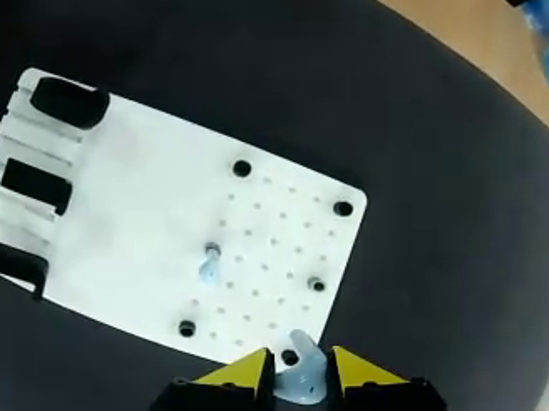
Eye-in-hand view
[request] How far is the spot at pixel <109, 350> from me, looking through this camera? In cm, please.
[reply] Close to 23.1cm.
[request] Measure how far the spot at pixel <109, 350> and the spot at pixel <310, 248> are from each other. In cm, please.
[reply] It's about 17.3cm.
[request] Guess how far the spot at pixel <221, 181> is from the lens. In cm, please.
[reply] I'd say 24.7cm.
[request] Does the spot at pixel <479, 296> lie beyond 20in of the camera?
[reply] No
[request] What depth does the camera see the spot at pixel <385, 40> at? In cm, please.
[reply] About 28.2cm.
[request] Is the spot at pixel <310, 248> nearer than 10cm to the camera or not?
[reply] No
